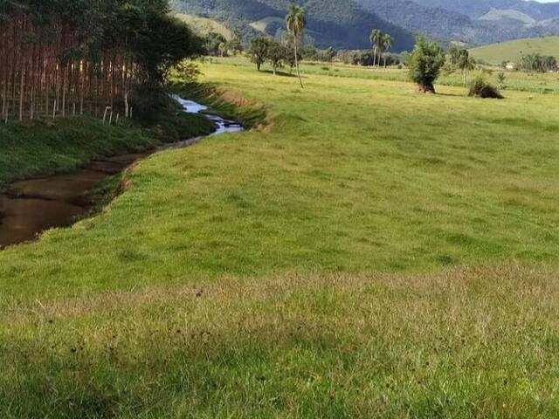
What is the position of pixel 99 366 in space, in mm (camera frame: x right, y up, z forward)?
(-1913, -1663, 6285)

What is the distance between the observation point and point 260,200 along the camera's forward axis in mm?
31000

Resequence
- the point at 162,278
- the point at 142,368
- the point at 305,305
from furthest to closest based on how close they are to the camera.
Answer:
the point at 162,278 → the point at 305,305 → the point at 142,368

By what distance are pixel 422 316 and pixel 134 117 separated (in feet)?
216

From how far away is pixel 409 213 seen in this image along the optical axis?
3055cm

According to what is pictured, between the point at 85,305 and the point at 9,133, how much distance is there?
40.0 meters

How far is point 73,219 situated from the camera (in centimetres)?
3088

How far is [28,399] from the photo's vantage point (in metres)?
5.35

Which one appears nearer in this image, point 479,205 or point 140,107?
point 479,205

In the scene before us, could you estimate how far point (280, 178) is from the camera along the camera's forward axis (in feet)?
122

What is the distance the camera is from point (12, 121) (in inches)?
1916

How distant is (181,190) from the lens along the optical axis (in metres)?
32.5

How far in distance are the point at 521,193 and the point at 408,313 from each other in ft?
105

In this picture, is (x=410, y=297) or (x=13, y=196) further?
(x=13, y=196)

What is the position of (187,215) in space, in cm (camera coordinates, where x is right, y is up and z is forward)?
(-432, -27, 2778)

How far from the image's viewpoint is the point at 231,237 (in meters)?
24.3

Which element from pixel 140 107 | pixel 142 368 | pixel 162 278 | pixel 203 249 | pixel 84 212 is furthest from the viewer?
pixel 140 107

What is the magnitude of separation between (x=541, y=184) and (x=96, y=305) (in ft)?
124

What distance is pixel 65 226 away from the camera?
29.4 m

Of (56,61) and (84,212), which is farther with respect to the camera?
(56,61)

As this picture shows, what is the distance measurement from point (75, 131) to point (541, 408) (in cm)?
5344

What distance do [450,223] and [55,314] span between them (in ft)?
75.0

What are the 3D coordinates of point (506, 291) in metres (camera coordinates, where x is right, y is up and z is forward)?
(4.57, -1.66, 11.95)
